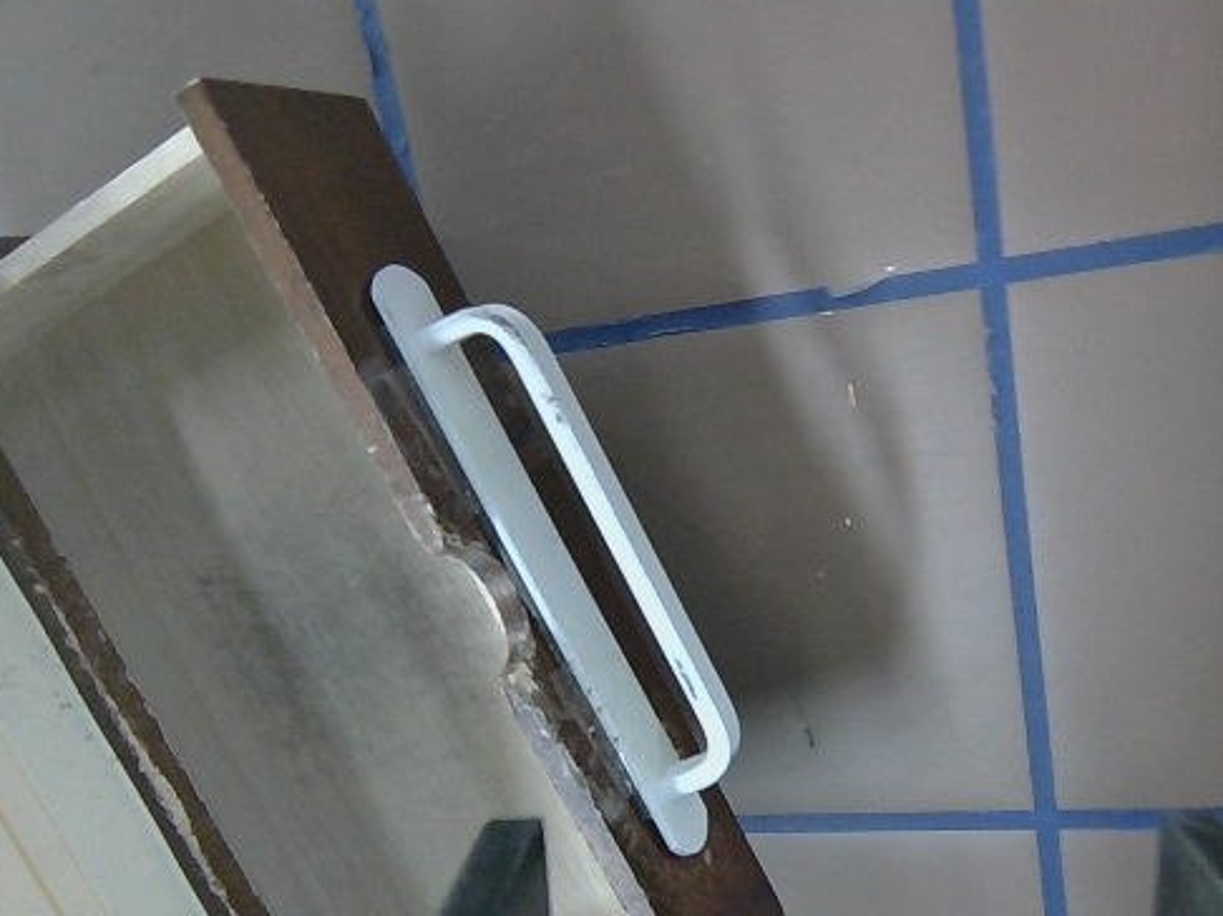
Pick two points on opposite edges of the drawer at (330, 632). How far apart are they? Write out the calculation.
True size ~ 13.4 cm
Opposite edges: (110, 746), (497, 546)
Size in pixels = sqrt((497 - 110)**2 + (746 - 546)**2) = 436 px
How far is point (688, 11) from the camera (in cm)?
43.9
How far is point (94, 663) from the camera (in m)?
0.353
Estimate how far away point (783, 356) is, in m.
0.473
